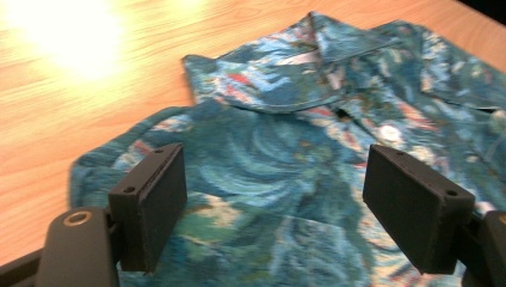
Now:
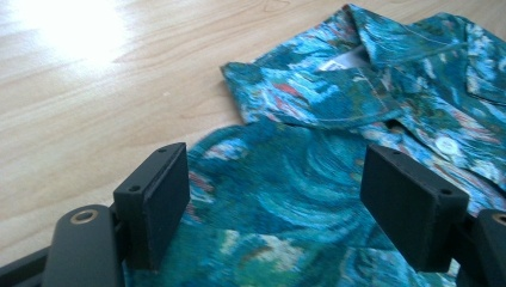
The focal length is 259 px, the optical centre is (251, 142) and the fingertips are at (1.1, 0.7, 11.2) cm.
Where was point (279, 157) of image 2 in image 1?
[223, 134]
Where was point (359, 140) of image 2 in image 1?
[305, 125]
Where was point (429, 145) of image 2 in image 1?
[372, 132]
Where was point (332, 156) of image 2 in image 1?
[279, 138]
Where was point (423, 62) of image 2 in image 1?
[378, 62]
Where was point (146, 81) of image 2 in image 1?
[120, 73]
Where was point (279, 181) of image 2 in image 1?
[223, 156]
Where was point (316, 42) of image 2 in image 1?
[279, 43]
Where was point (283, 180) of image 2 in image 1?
[226, 156]
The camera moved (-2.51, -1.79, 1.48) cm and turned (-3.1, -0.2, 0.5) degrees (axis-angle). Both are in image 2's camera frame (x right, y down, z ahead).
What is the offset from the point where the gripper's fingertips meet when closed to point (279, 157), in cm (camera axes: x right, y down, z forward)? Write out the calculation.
Match in image 1: (223, 134)
Lens distortion: small
With the camera's turn undone = (223, 134) rotated by (3.1, 0.2, -0.5) degrees = (224, 120)
Shift in x = 224 - 279 = -55 px
Pixels from centre = 224 - 251 = -27 px
Depth = (focal length · move right - pixels from centre · move ahead) / shift = (259 · (-2.51) - (-27) · 1.48) / (-55) = (-650.09 - (-39.96)) / (-55) = -610.13 / (-55) = 11.1 cm
Right of the camera = (x - centre x) · depth / focal length = (279 - 251) · 11.1 / 259 = 1.2 cm
Down from the camera = (y - centre y) · depth / focal length = (157 - 142) · 11.1 / 259 = 0.6 cm
From the fingertips = (right, down, depth) - fingertips = (1.2, 0.6, 11.1) - (1.1, 0.7, 11.2) = (0.1, -0.1, -0.1) cm
Between the fingers? yes
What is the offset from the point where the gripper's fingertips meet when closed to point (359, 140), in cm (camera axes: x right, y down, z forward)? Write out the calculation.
Match in image 1: (305, 125)
Lens distortion: small
With the camera's turn undone = (305, 125) rotated by (3.1, 0.2, -0.5) degrees = (306, 110)
Shift in x = 306 - 359 = -53 px
Pixels from centre = 306 - 251 = 55 px
Depth = (focal length · move right - pixels from centre · move ahead) / shift = (259 · (-2.51) - 55 · 1.48) / (-53) = (-650.09 - 81.4) / (-53) = -731.49 / (-53) = 13.8 cm
Right of the camera = (x - centre x) · depth / focal length = (359 - 251) · 13.8 / 259 = 5.8 cm
Down from the camera = (y - centre y) · depth / focal length = (140 - 142) · 13.8 / 259 = -0.1 cm
From the fingertips = (right, down, depth) - fingertips = (5.8, -0.1, 13.8) - (1.1, 0.7, 11.2) = (4.7, -0.8, 2.6) cm
Between the fingers? no
